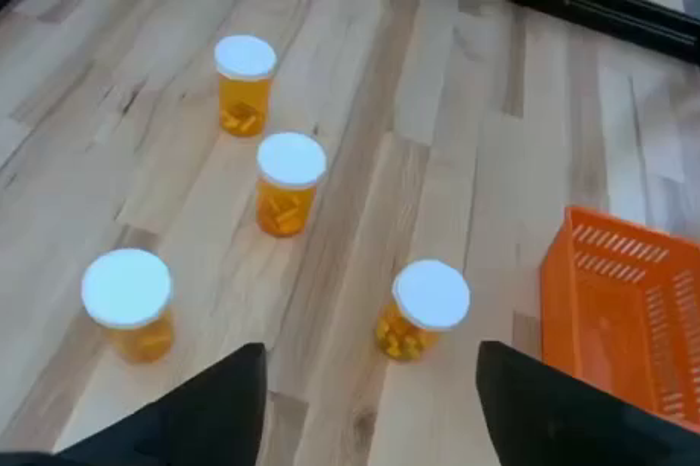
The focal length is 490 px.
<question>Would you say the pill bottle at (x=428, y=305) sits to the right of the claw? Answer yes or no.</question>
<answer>yes</answer>
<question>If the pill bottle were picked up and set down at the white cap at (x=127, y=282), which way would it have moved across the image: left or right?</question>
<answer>left</answer>
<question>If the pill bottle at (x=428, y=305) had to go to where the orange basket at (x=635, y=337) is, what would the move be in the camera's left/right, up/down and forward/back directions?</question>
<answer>183 mm to the right, then 31 mm down, then 98 mm forward</answer>
